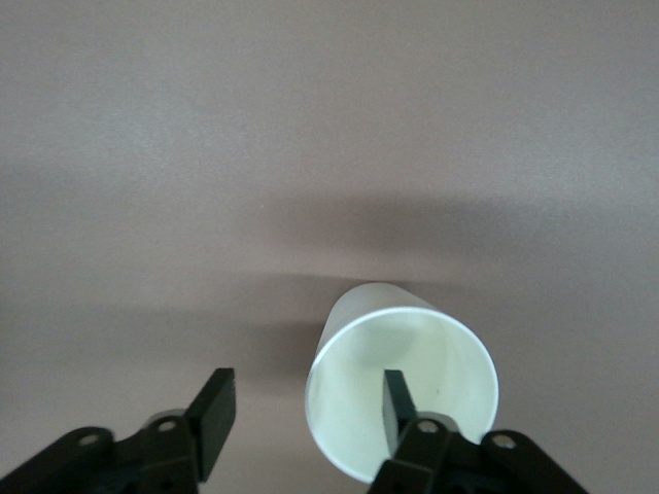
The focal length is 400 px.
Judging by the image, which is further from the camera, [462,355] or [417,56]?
[417,56]

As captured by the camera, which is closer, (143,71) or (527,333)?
(143,71)

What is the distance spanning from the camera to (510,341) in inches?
9.62

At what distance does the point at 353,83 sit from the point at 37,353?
0.774 ft

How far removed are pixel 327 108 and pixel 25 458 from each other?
10.80 inches

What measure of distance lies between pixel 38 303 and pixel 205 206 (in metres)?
0.111

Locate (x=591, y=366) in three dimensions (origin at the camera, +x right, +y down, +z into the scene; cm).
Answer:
(16.4, 7.3, 25.1)

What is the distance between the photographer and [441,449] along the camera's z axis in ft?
0.340

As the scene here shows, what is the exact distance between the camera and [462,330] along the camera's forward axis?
164 mm

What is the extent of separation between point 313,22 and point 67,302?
206 mm

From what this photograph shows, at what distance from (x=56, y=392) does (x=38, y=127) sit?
151 millimetres

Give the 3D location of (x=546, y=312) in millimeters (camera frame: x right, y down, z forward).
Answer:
(131, 37, 242)

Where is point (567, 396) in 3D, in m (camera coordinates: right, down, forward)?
(0.151, 0.093, 0.253)

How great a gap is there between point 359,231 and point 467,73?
0.341ft

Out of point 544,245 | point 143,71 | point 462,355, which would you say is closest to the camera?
point 462,355

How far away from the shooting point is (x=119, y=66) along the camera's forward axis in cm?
20.6

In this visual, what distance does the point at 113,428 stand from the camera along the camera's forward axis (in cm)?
23.9

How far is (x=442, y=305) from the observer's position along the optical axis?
23.8 centimetres

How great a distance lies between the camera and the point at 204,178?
0.218 metres

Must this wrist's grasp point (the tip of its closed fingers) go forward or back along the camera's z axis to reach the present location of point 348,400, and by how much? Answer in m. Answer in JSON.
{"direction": "forward", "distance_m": 0.037}

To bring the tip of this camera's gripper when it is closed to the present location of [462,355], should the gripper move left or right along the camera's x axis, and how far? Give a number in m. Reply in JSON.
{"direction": "right", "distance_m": 0.071}

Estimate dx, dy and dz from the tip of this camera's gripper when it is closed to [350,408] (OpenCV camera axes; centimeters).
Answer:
(1.9, 1.5, 3.1)

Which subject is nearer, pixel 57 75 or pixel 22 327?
pixel 57 75

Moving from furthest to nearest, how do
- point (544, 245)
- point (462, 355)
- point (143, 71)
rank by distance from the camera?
point (544, 245) > point (143, 71) > point (462, 355)

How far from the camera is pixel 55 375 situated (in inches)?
9.12

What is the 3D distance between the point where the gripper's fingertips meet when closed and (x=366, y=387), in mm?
66

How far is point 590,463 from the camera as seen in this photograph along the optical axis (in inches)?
10.34
